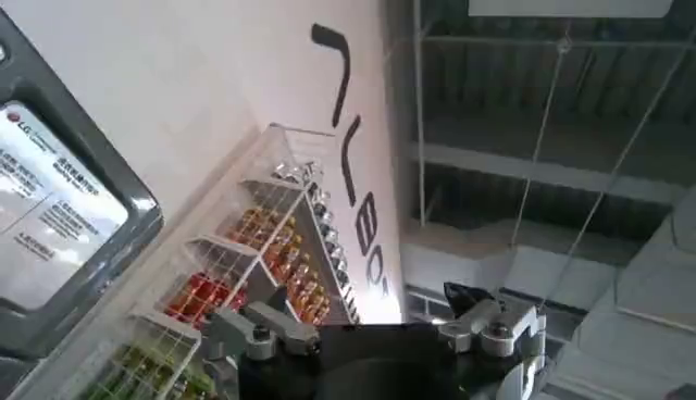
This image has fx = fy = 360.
The camera sees the spot at pixel [220, 296] at a depth of 101 cm.
